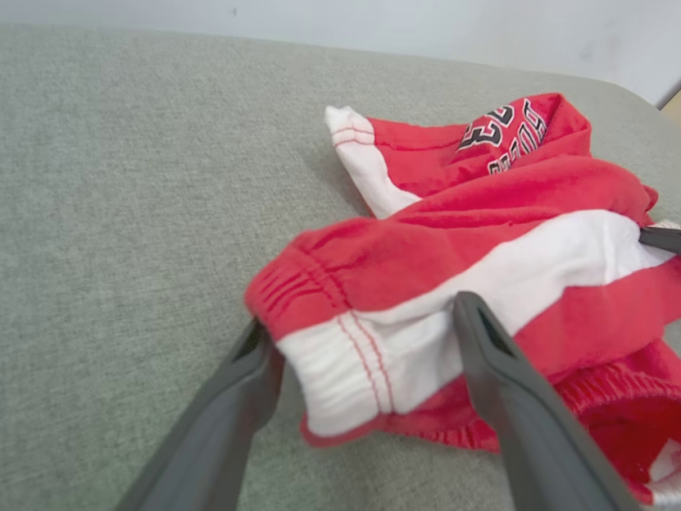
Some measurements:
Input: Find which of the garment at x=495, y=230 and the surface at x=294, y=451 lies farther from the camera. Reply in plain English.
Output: From the camera's viewpoint, the farther of the garment at x=495, y=230 and the surface at x=294, y=451 is the garment at x=495, y=230.
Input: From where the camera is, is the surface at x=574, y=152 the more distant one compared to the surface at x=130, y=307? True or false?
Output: true
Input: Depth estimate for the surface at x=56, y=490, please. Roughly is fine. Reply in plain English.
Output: The estimated depth of the surface at x=56, y=490 from the camera is 9 cm.
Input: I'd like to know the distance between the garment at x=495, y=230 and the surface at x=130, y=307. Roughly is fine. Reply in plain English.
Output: In the real scene, the garment at x=495, y=230 and the surface at x=130, y=307 are separated by 12 cm, point to point.
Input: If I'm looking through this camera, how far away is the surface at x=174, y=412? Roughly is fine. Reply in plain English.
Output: From the look of it, the surface at x=174, y=412 is 11 cm from the camera.
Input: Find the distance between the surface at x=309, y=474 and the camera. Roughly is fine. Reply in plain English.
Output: The camera sees the surface at x=309, y=474 at a depth of 11 cm.
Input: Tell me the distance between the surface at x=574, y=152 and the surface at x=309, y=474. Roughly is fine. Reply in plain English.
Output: The actual distance between the surface at x=574, y=152 and the surface at x=309, y=474 is close to 20 cm.
